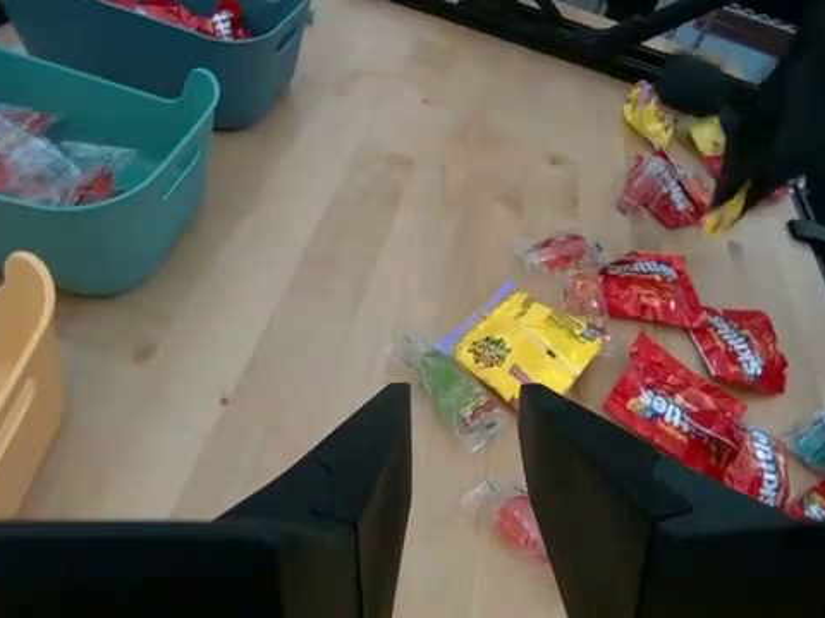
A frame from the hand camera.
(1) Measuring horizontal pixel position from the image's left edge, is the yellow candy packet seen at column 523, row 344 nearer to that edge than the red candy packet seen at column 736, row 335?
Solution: Yes.
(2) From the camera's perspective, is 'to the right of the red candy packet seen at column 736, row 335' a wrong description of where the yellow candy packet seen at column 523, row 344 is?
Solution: Yes.
